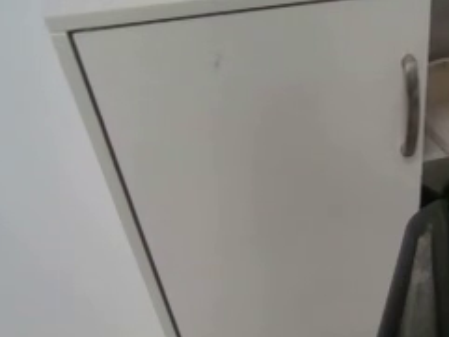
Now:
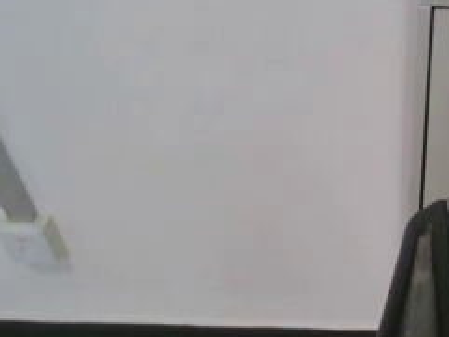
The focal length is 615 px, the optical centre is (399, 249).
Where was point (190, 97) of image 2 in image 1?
out of view
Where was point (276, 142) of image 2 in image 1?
[5, 200]
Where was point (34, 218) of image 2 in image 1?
out of view
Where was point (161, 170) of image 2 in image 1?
out of view
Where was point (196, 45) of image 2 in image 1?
out of view
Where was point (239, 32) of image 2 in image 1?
out of view
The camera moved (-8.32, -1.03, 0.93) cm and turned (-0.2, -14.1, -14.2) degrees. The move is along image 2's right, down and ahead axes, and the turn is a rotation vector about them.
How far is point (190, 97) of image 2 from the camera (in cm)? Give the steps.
In image 1: out of view, so can't triangulate
Depth ≈ 71.1 cm
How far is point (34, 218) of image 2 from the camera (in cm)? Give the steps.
In image 1: out of view, so can't triangulate
Depth ≈ 83.2 cm
